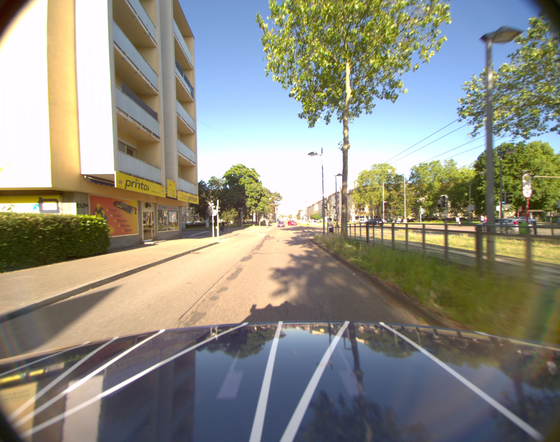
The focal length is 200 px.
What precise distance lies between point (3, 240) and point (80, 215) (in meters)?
3.69

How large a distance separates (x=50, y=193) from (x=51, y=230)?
265 cm

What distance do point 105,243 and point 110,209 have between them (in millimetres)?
2652

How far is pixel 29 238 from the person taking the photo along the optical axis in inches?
248

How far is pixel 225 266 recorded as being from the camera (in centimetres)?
744

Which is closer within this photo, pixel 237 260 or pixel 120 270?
pixel 120 270

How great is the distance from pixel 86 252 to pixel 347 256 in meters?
10.5

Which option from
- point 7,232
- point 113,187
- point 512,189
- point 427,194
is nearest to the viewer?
point 7,232

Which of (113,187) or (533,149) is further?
(533,149)

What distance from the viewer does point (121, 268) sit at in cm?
694

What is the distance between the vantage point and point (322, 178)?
1358 cm

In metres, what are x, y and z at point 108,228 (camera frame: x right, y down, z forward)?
(-9.33, 0.30, 10.64)

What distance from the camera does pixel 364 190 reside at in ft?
243

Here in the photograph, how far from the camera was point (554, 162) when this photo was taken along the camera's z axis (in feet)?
131

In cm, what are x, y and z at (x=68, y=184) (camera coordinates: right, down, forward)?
(-904, -165, 835)

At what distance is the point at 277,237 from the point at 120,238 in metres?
11.5

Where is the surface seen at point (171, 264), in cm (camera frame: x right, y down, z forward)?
(-452, 170, 808)

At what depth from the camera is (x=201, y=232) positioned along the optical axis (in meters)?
29.9

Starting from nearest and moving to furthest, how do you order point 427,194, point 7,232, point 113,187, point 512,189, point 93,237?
point 7,232 → point 93,237 → point 113,187 → point 512,189 → point 427,194

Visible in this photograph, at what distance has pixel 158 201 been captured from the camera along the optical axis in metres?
14.8

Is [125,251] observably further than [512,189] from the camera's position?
No

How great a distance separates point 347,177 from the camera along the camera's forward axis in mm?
9410

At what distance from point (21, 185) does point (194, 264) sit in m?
7.21
